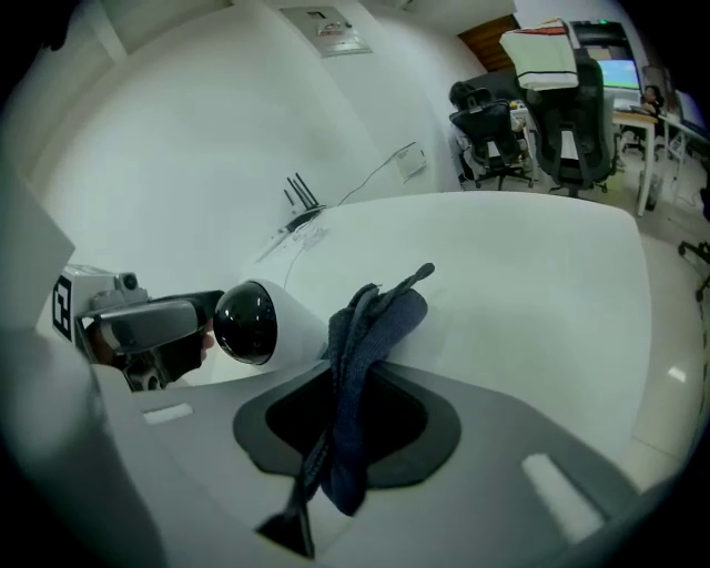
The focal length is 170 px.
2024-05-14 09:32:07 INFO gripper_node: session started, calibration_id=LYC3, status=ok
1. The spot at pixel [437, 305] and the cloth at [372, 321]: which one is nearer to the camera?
Of the spot at pixel [437, 305] and the cloth at [372, 321], the one in front from the camera's view is the cloth at [372, 321].
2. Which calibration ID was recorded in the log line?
The calibration ID recorded was LYC3.
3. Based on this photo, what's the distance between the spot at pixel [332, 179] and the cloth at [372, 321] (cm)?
The spot at pixel [332, 179] and the cloth at [372, 321] sit about 113.7 centimeters from each other.
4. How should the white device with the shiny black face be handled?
Gently, without scratching the glossy face.
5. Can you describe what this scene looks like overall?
A gripper seen through a wide fisheye lens is over a white table in a room with white walls, with a dark fabric item in front of it. A rounded white device with a glossy black face sits on the left side of the table. Office chairs, desks and a lit screen are in the background.
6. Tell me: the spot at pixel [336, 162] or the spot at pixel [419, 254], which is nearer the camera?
Of the spot at pixel [336, 162] and the spot at pixel [419, 254], the camera is closer to the spot at pixel [419, 254].
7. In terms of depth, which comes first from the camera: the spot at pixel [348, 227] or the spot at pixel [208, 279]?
Looking at the spot at pixel [348, 227] and the spot at pixel [208, 279], the camera sits closer to the spot at pixel [348, 227].
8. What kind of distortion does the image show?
Strong fisheye curvature with dark corners.
